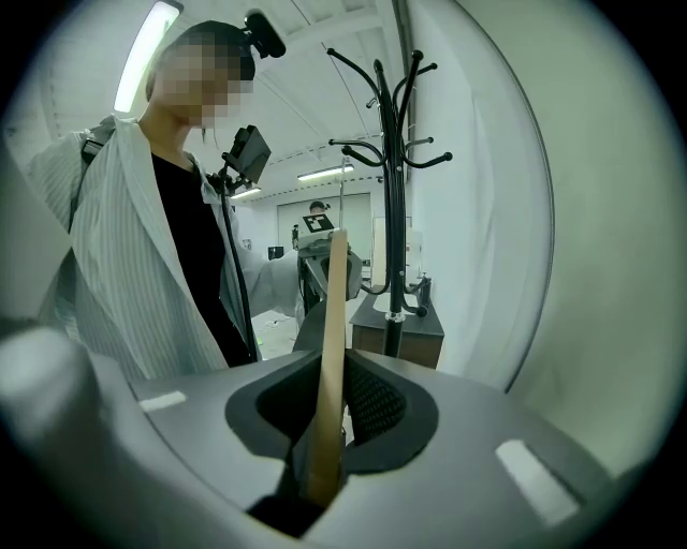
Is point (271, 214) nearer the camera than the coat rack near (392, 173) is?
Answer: no
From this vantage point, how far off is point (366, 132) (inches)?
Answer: Depth: 81.5 inches.
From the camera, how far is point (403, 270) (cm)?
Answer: Roughly 38.2 centimeters.
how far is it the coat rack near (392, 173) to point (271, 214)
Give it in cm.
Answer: Best guess: 532.2 centimeters.
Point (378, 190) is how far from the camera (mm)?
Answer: About 4152 millimeters.
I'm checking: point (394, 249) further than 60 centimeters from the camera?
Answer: no
